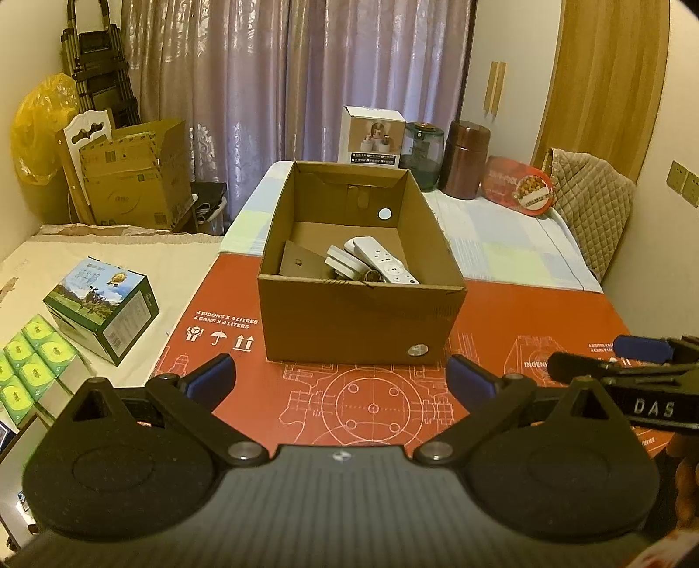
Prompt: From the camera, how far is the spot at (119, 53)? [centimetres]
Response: Around 119.8cm

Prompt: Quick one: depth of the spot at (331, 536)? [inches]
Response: Around 1.5in

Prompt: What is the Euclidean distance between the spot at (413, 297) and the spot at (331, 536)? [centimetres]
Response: Around 28.6cm

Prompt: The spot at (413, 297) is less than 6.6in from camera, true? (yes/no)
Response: No

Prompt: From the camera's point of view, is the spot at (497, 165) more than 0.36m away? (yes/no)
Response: Yes

